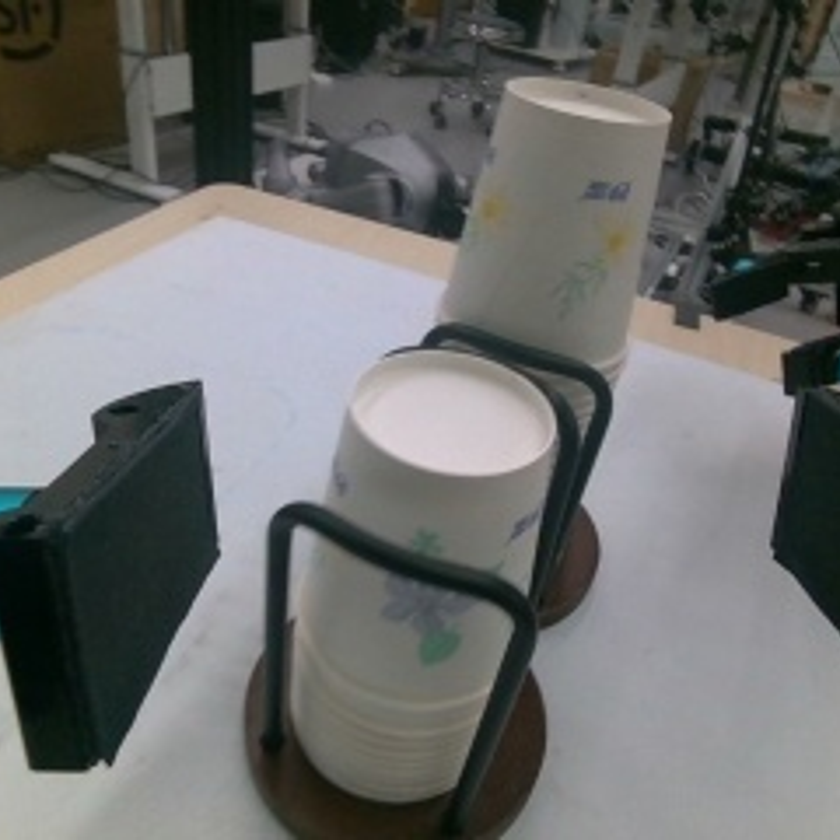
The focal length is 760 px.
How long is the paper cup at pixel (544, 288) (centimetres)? about 8.9 centimetres
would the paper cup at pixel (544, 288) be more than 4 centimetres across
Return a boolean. true
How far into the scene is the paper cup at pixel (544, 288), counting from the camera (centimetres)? about 24.3 centimetres
